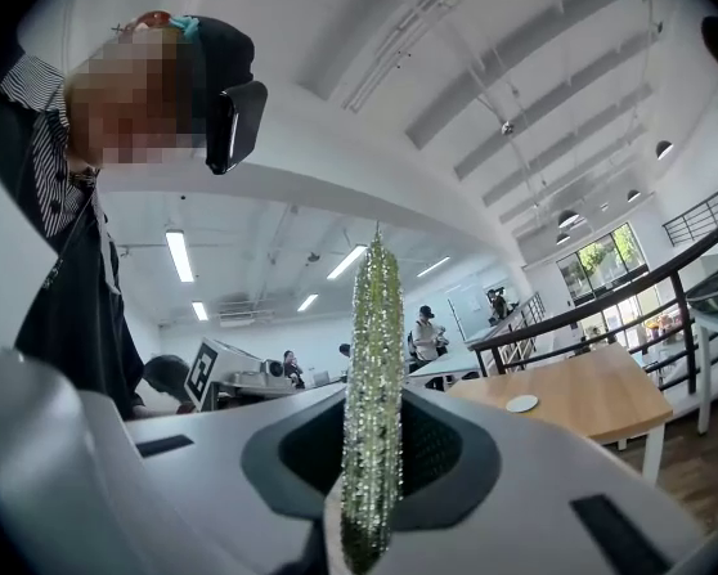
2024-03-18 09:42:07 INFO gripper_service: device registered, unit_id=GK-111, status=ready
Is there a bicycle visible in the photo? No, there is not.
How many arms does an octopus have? An octopus has eight arms.
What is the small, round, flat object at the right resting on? A wooden tabletop.
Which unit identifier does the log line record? The log line records the unit identifier GK-111.
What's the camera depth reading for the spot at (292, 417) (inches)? 2.6
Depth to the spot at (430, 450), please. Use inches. 2.3
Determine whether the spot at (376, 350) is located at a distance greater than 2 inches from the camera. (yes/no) Yes
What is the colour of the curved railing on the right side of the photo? The curved railing is black.
